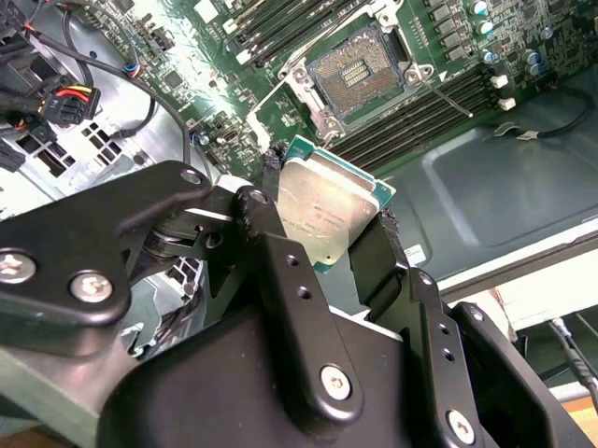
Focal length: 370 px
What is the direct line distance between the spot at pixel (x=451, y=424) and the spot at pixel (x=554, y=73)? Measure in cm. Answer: approximately 31.0cm
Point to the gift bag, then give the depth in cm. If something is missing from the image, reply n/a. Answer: n/a
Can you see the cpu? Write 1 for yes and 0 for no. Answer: 1
